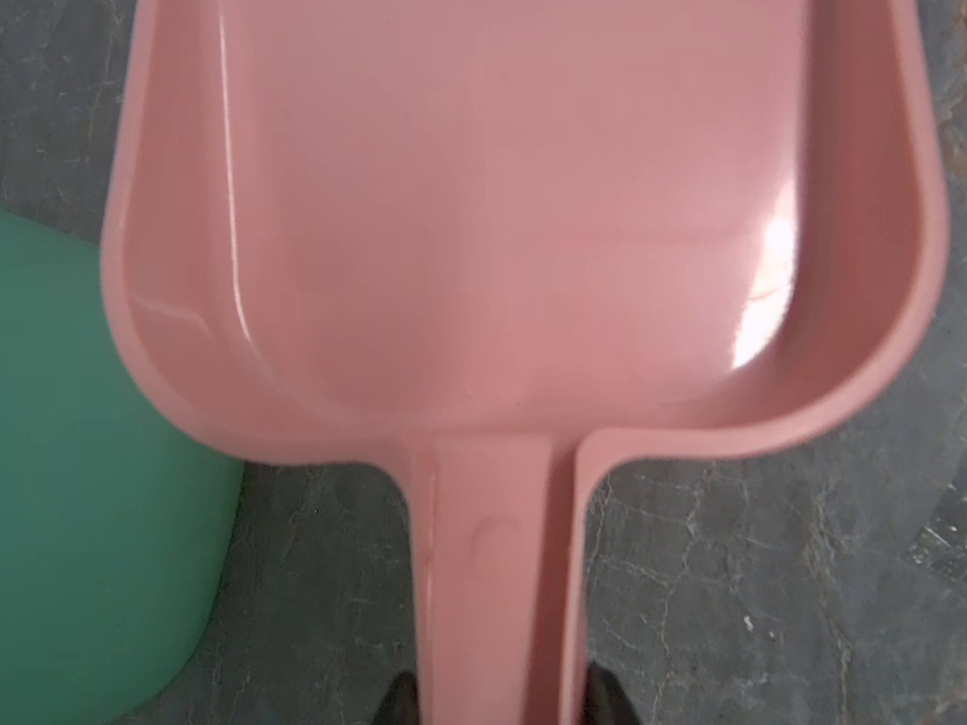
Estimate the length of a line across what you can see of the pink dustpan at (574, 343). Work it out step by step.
Physical span ~ 12.1 cm
Endpoints: (121, 352), (920, 337)
Apparent span = sqrt((920 - 121)**2 + (352 - 337)**2) = 799 px
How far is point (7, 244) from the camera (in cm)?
18.3
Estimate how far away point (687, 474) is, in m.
0.22
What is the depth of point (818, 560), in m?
0.20
